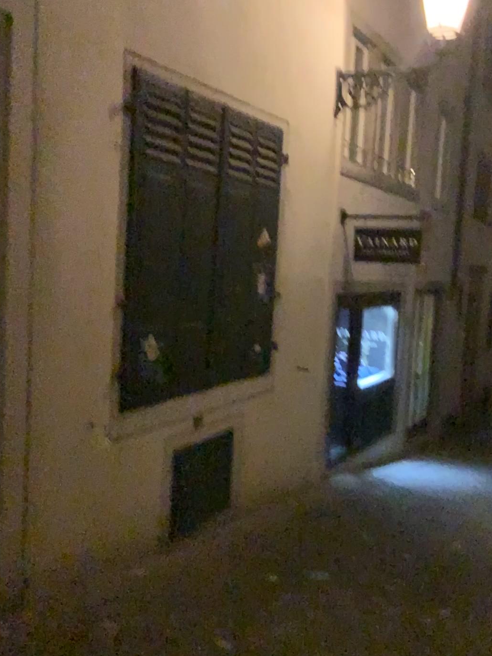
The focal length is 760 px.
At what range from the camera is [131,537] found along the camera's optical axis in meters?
4.75

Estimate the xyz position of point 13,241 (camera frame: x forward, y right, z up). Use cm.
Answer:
(367, -112, 42)

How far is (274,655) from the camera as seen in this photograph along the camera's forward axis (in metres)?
3.61

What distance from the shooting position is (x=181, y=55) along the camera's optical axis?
4765 mm

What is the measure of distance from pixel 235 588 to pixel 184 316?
1772 millimetres

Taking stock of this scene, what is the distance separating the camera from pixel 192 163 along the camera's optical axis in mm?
4907

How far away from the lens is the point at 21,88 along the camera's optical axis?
3612mm

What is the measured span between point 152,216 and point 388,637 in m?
2.77

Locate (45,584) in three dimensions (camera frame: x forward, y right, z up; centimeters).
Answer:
(387, -102, -130)

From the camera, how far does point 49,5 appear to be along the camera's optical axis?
3.71 meters

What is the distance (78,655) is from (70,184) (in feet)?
7.54

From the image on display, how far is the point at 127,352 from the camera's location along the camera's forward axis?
4.65 m

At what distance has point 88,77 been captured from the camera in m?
4.04

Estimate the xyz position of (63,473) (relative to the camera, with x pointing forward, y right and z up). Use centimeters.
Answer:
(417, -100, -80)

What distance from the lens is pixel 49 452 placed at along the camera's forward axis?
4058mm
